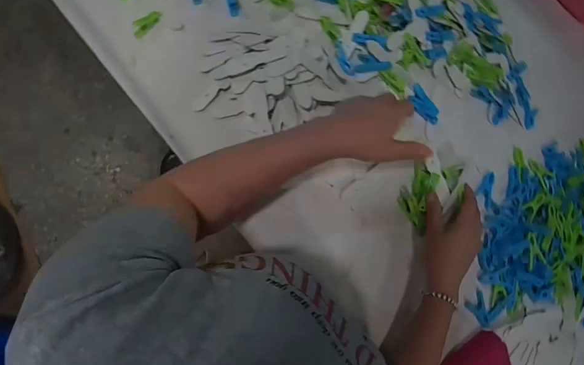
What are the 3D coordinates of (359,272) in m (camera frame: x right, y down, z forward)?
(0.091, 0.112, 0.481)

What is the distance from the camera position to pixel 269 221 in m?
0.481

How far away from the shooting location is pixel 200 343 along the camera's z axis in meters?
0.203

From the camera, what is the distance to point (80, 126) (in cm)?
118.6

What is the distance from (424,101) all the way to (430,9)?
0.162 m

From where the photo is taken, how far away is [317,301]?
0.302m

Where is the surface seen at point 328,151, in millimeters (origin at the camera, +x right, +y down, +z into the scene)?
(40, -33, 408)

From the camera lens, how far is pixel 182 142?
51.0 cm

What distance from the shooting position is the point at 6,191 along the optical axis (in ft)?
3.632

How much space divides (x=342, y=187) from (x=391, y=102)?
131mm

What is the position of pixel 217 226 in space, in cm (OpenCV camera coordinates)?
(-7.9, 4.7, 39.9)

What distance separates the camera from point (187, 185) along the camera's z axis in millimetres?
371

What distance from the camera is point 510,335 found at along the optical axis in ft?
1.627

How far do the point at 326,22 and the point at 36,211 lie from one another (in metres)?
1.149

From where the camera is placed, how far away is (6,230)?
0.964 meters
